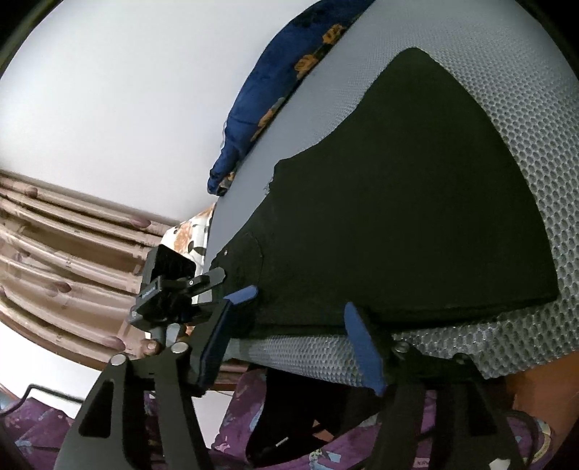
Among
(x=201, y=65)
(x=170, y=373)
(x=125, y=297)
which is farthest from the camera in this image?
(x=125, y=297)

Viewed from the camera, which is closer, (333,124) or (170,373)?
(170,373)

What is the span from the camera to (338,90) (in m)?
0.269

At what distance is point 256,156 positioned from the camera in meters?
0.554

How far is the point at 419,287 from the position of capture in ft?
0.318

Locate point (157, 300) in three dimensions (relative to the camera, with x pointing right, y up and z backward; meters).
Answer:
(-0.146, -0.061, -0.214)

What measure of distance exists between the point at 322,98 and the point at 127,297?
131.7 centimetres

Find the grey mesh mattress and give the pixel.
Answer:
(525,119)

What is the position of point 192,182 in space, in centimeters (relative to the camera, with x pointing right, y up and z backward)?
(-43.2, 28.7, -90.8)

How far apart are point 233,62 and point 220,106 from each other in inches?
6.49

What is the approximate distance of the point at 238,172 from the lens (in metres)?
0.692

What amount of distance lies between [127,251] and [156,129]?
75.9 centimetres

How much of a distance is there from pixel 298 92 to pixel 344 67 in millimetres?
174

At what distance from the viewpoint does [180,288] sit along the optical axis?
21.9 centimetres

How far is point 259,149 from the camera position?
1.803ft

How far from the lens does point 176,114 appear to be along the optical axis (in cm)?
58.6

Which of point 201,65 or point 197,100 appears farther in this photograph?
point 197,100

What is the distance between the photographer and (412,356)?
6.1 cm
